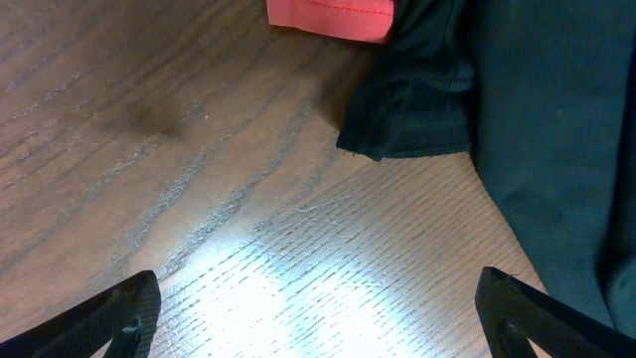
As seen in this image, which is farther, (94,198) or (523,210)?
(523,210)

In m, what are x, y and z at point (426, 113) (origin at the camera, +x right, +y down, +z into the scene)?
(0.053, -0.030, 0.153)

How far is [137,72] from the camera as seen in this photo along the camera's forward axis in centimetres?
14.2

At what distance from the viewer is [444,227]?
0.187 metres

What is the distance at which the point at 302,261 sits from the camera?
0.572ft

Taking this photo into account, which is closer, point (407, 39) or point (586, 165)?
point (407, 39)

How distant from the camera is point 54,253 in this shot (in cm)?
15.0

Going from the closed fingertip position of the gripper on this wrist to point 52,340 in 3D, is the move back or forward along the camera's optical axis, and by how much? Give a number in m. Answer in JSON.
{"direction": "back", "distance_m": 0.033}

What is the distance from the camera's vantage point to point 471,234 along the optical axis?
0.191 meters

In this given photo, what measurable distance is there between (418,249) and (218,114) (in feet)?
0.432

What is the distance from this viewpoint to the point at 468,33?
0.140m

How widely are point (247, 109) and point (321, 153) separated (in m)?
0.042

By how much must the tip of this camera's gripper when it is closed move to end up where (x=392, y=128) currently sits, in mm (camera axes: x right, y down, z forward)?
(34, -56, 48)

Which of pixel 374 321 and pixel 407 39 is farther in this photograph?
pixel 374 321

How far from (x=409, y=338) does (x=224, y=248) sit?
127 millimetres

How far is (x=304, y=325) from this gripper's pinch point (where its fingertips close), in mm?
100

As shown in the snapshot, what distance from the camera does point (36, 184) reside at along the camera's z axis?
0.469ft

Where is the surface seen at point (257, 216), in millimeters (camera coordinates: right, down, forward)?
(-29, 20, 165)

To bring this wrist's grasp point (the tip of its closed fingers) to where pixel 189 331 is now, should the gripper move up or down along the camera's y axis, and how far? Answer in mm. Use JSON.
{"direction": "down", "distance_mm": 47}

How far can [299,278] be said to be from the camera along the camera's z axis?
17.6 centimetres

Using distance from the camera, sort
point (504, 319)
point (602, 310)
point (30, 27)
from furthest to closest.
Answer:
point (602, 310), point (30, 27), point (504, 319)

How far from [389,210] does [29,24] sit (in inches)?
7.21

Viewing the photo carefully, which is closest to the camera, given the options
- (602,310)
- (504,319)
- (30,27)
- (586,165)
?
(504,319)

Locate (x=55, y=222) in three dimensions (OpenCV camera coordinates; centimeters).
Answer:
(-12.0, 2.1, 14.8)

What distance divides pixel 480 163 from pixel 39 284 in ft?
0.753

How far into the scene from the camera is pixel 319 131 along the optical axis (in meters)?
0.162

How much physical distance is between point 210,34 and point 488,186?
0.165 metres
